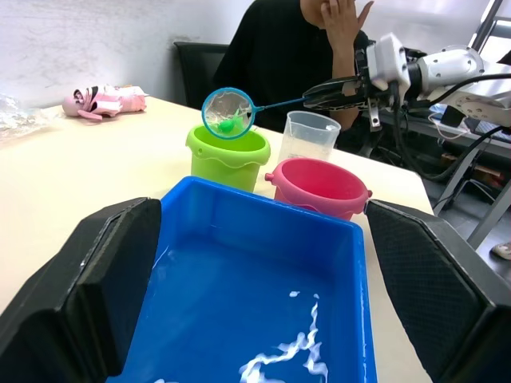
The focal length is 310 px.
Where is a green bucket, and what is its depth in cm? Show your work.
Location: (231, 163)
Edge pixels: (186, 142), (263, 165)
Span in the image = sqrt((263 - 186)^2 + (165 - 142)^2) = 80 px
Real span ≈ 9.9 cm
Distance = focal length * real span / span in the image = 310 * 9.9 / 80 = 38.4 cm
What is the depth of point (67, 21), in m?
0.629
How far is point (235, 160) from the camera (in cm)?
37.7
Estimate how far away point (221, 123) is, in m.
0.409
